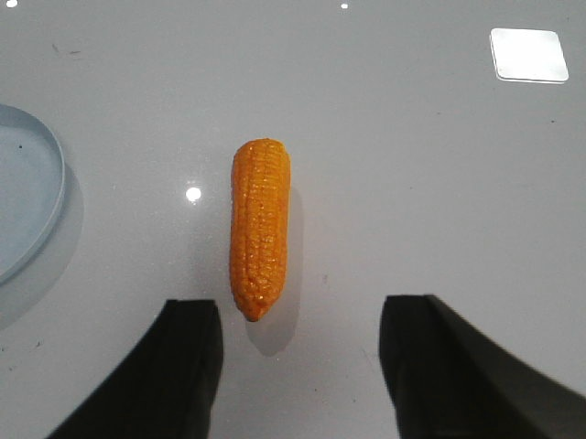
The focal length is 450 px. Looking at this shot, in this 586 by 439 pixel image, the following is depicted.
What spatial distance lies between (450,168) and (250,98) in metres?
0.188

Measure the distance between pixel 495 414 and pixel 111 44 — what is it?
47.3cm

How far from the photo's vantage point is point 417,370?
8.9cm

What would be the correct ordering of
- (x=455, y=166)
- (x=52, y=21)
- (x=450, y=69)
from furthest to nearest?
(x=52, y=21), (x=450, y=69), (x=455, y=166)

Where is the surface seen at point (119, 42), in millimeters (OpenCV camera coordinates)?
(-169, -165, 450)

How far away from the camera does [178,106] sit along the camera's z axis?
1.348ft

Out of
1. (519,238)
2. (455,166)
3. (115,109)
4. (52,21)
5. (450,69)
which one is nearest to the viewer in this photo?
(519,238)

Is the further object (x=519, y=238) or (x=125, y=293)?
(x=519, y=238)

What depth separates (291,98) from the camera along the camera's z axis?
417 millimetres

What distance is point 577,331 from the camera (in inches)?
12.42

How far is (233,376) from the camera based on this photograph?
0.981ft

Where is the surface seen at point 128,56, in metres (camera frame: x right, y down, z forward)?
(-0.157, -0.149, 0.441)

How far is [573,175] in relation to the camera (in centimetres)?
37.8

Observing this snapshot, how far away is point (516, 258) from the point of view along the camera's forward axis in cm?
34.2

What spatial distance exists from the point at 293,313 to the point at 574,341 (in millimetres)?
194

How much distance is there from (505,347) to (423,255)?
8.1 centimetres

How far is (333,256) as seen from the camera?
341mm

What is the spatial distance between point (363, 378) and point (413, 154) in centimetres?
19.1

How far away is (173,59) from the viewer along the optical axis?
439mm

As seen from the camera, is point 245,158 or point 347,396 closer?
point 347,396

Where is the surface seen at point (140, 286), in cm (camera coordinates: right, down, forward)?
(-10.8, 5.6, 32.8)

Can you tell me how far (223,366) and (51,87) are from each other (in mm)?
304

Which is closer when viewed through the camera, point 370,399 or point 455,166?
point 370,399
